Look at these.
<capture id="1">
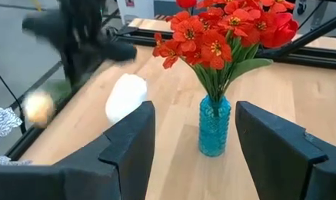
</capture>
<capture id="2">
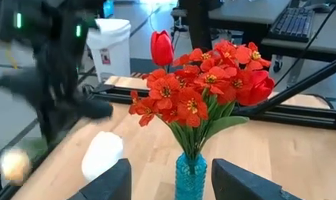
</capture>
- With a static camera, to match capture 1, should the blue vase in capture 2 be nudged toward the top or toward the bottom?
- toward the top
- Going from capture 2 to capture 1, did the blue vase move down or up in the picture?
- up
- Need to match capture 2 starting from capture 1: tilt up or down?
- up
